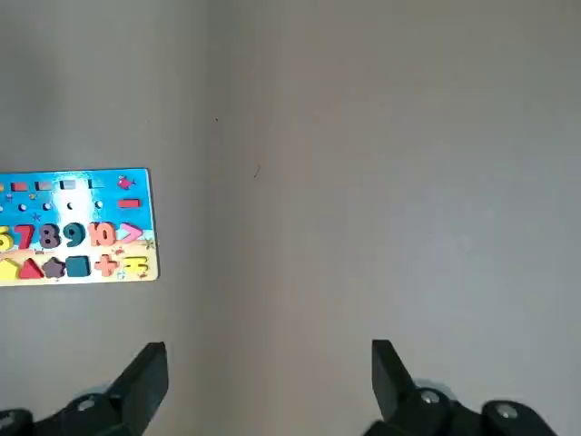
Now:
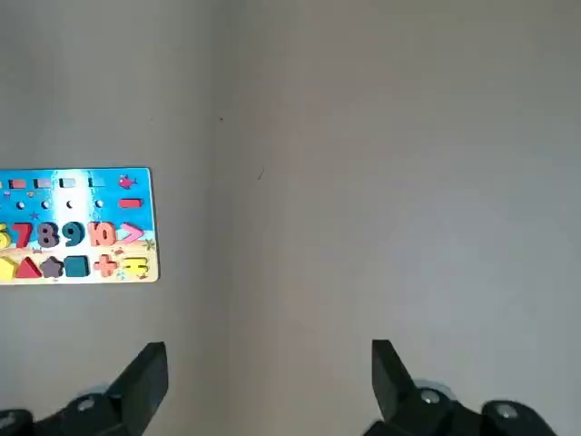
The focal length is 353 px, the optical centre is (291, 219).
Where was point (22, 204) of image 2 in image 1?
[24, 206]
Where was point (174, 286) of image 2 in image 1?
[174, 284]
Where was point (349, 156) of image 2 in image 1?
[343, 153]
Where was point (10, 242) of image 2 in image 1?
[12, 243]
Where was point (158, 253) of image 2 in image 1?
[157, 252]
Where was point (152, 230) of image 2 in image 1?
[151, 229]
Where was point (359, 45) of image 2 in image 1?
[349, 45]
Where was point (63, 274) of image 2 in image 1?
[64, 274]
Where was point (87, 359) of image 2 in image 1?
[89, 358]
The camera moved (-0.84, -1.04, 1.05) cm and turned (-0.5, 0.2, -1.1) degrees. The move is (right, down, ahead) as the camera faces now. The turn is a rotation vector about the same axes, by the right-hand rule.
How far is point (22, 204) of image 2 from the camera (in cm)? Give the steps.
Match in image 1: (24, 206)
Lens distortion: small
Corrected for the turn = (24, 206) rotated by (0.5, -0.2, 1.1) degrees = (22, 198)
Parallax in y = 198 - 204 = -6 px, too small to triangulate
Depth ≈ 53.7 cm
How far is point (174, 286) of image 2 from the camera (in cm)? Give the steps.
Match in image 1: (174, 284)
Lens distortion: small
Corrected for the turn = (174, 284) rotated by (0.5, -0.2, 1.1) degrees = (172, 279)
Parallax in y = 279 - 286 = -7 px, too small to triangulate
Depth ≈ 55.8 cm
